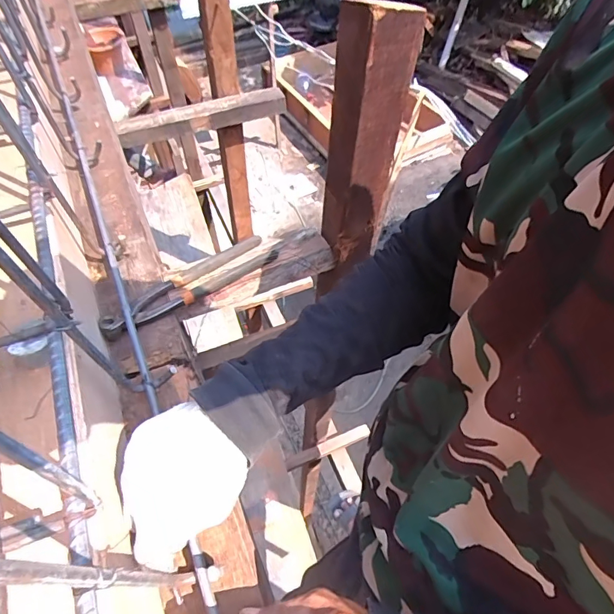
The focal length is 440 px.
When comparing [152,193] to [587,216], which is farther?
[152,193]

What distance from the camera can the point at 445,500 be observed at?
0.312m

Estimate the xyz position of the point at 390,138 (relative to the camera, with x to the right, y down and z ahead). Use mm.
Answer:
(83, -167, 431)

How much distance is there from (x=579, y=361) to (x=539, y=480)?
7.1 centimetres

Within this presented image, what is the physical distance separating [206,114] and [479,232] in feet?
2.697

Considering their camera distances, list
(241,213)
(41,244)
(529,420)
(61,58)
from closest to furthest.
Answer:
(529,420)
(41,244)
(61,58)
(241,213)

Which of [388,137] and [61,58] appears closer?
[388,137]

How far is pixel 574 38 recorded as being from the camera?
231 millimetres

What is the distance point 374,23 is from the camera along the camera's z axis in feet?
1.086

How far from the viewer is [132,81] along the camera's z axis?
6.839ft

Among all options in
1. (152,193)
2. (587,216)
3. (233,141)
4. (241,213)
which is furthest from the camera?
(152,193)

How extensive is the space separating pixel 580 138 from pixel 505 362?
0.389ft

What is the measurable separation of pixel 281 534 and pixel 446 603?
87.6cm

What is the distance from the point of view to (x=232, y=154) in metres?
1.086

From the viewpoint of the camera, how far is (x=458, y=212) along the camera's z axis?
328 mm

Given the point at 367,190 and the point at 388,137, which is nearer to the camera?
the point at 388,137

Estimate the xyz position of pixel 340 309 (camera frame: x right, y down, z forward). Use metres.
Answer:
(0.029, 0.003, 0.372)

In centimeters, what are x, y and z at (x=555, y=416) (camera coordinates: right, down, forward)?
(11.3, 5.0, 19.8)

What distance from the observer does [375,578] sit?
1.426ft

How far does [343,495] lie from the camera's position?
123.6 cm

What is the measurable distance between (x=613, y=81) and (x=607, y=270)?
0.095 meters

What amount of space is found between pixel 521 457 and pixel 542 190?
14.0cm

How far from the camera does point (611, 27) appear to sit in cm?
21.5
